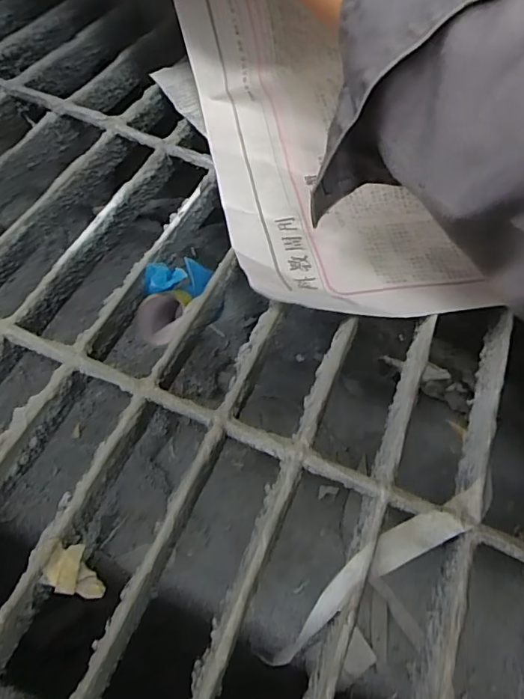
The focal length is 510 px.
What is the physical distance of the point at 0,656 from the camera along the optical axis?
0.200 m

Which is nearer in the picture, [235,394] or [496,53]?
[496,53]

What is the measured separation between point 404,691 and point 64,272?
0.434m

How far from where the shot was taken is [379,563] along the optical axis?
8.71 inches

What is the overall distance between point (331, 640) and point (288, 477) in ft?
0.225

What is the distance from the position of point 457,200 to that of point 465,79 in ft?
0.139

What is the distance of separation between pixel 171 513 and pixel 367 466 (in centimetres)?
33.6

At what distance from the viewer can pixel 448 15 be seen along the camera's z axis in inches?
7.25

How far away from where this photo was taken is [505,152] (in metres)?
0.186

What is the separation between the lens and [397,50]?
0.630 feet

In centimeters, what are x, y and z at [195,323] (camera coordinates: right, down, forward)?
(-3.7, -1.4, 28.5)

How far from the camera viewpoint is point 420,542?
228 millimetres

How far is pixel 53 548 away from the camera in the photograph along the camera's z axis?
8.30 inches

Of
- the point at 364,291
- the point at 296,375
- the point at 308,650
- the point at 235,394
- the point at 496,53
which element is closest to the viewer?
the point at 496,53

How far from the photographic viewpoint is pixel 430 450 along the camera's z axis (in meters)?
0.532

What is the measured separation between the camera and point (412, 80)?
20.5cm

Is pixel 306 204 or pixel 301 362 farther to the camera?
pixel 301 362

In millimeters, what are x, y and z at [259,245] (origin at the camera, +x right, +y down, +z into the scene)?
(-2, -63, 314)

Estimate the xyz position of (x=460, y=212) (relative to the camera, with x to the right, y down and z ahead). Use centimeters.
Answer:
(7.7, -5.3, 19.9)

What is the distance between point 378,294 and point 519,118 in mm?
130

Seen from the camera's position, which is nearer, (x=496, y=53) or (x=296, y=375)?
(x=496, y=53)

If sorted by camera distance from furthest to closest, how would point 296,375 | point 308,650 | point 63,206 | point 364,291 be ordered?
point 296,375 > point 308,650 > point 63,206 > point 364,291

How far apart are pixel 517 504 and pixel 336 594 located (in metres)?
0.406
